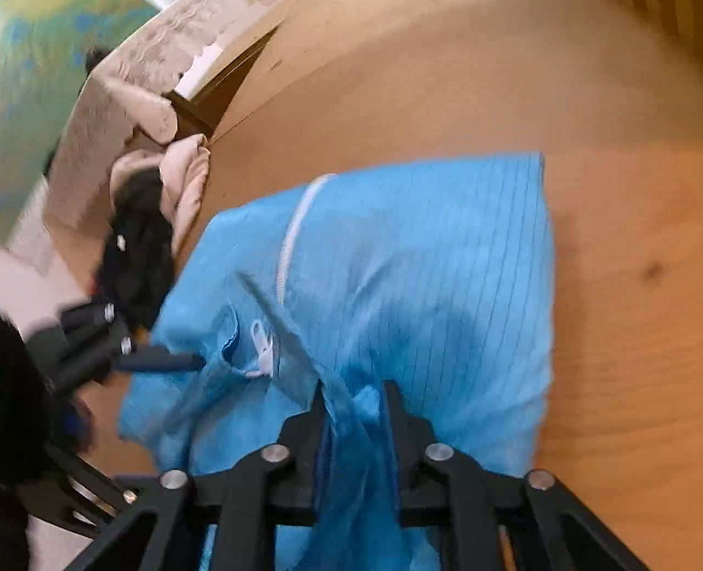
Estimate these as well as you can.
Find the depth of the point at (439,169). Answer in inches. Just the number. 6.2
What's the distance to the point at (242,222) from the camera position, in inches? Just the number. 9.7
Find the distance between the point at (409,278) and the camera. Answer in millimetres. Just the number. 134
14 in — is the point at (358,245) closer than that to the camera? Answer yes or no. Yes
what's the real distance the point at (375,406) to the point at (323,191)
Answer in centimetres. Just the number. 13.2
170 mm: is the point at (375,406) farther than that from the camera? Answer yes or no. No
